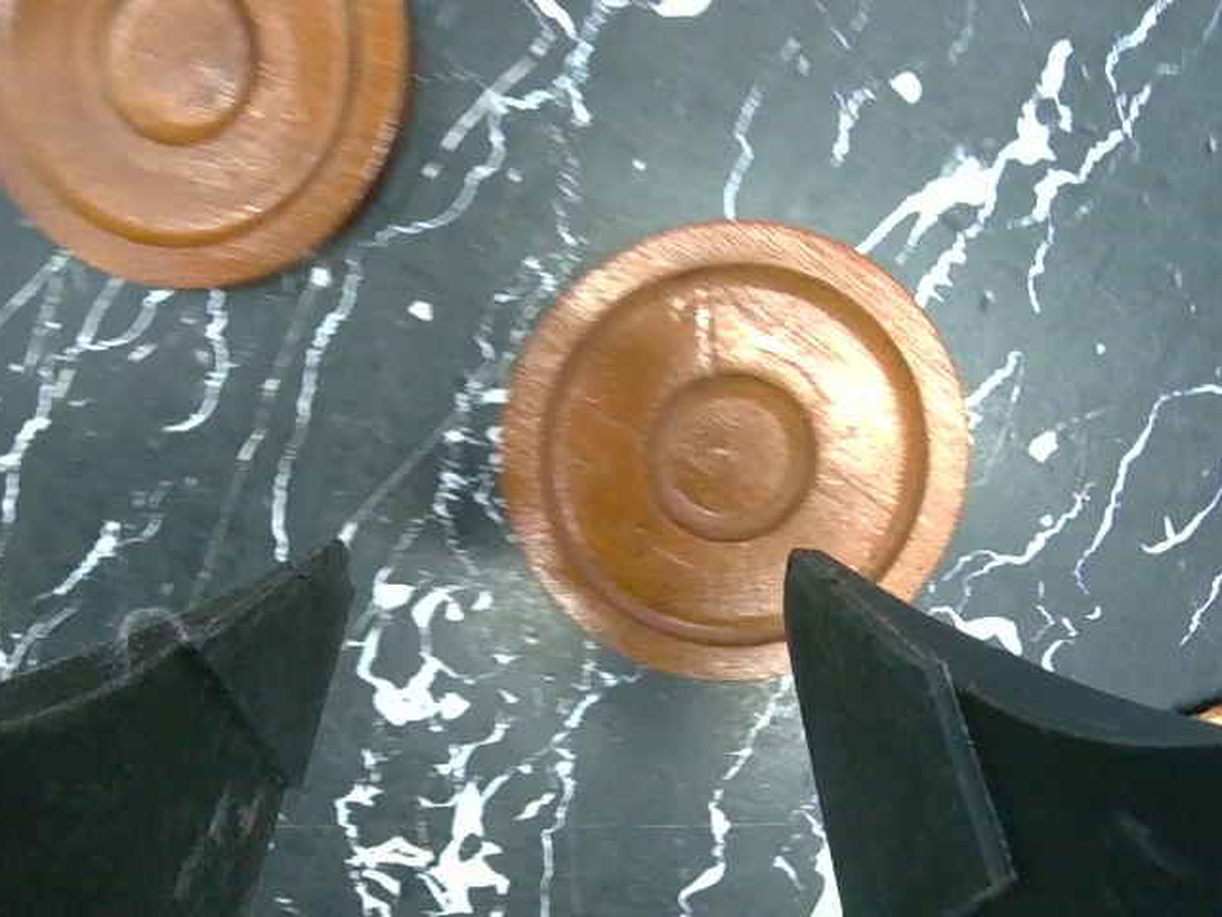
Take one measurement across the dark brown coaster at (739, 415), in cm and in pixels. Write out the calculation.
True size ~ 10.8 cm
Edges: (531, 562), (932, 328)
Size in the image = sqrt((932 - 531)**2 + (562 - 328)**2) = 464 px
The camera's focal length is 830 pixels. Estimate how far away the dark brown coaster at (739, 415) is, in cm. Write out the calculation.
Distance = focal length * true size / size in the image = 830 * 10.8 / 464 = 19.3 cm
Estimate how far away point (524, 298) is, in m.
0.20
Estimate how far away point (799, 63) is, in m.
0.19
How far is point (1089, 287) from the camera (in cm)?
19.2
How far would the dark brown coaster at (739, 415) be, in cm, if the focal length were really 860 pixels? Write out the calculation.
Distance = focal length * true size / size in the image = 860 * 10.8 / 464 = 20.0 cm
